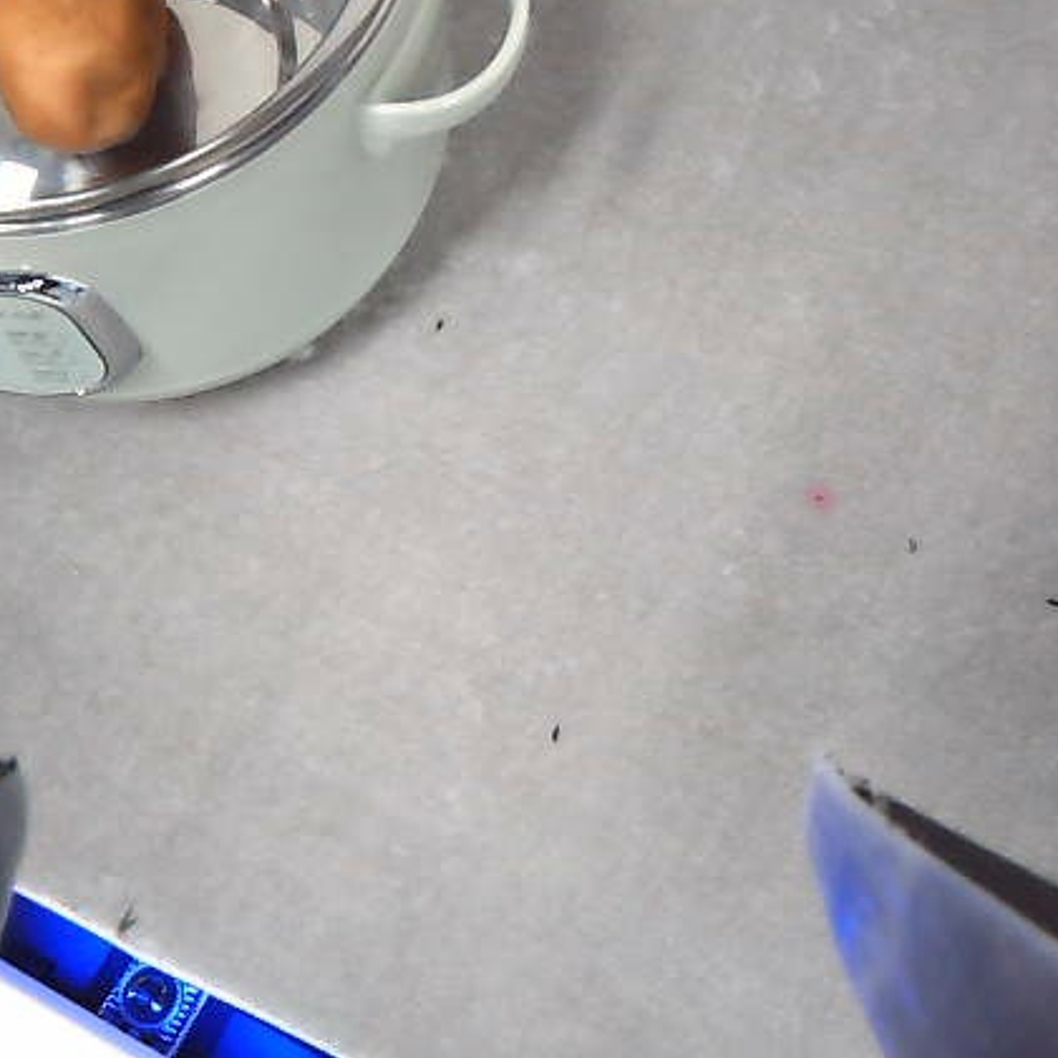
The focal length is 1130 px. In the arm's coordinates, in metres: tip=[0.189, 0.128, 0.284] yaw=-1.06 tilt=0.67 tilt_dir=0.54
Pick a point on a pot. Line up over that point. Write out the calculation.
Pot: pixel (220, 250)
Where the gripper would land: (448, 876)
Error right in the picture ≈ -0.071 m
Error up in the picture ≈ 0.178 m
Picture right, in the arm's axes = (cos(yaw), sin(yaw)) = (cos(-1.06), sin(-1.06)) = (0.489, -0.872)
Picture up, in the arm's axes = (-sin(yaw), cos(yaw)) = (0.872, 0.489)
Move = error right × picture right + error up × picture up = -0.071 × (0.489, -0.872) + 0.178 × (0.872, 0.489) = (0.120, 0.149) m
New position = tip + move = (0.189, 0.128) + (0.120, 0.149) = (0.309, 0.277) m
Length of the move = √(0.120² + 0.149²) = 0.191 m
Lined up before moving (within 0.02 m)? 0.191 ≥ 0.02, so no
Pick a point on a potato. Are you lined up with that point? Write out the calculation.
Potato: pixel (76, 51)
Where the gripper would land: (448, 876)
Error right in the picture ≈ -0.120 m
Error up in the picture ≈ 0.247 m
Picture right, in the arm's axes = (cos(yaw), sin(yaw)) = (cos(-1.06), sin(-1.06)) = (0.489, -0.872)
Picture up, in the arm's axes = (-sin(yaw), cos(yaw)) = (0.872, 0.489)
Move = error right × picture right + error up × picture up = -0.120 × (0.489, -0.872) + 0.247 × (0.872, 0.489) = (0.157, 0.225) m
New position = tip + move = (0.189, 0.128) + (0.157, 0.225) = (0.346, 0.353) m
Length of the move = √(0.157² + 0.225²) = 0.274 m
Lined up (within 0.02 m)? 0.274 ≥ 0.02, so no
